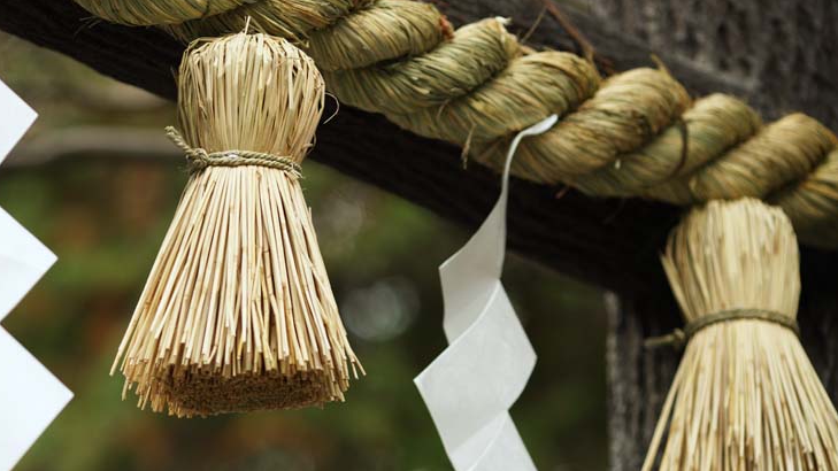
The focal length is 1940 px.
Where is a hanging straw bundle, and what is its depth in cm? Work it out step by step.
Location: (239, 246)
Edge pixels: (229, 411), (253, 33)
Size in pixels = √((253 - 229)² + (411 - 33)²) = 379 px
Physical size ≈ 19.6 cm
Distance = focal length · physical size / size in pixels = 1940 · 19.6 / 379 = 100.3 cm
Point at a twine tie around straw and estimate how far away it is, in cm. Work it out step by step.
Location: (716, 318)
Edge pixels: (644, 340), (792, 317)
Size in pixels = √((792 - 644)² + (340 - 317)²) = 150 px
Physical size ≈ 9.7 cm
Distance = focal length · physical size / size in pixels = 1940 · 9.7 / 150 = 125.5 cm
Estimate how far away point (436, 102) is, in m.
1.155
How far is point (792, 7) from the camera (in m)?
1.501
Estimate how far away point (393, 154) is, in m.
1.267
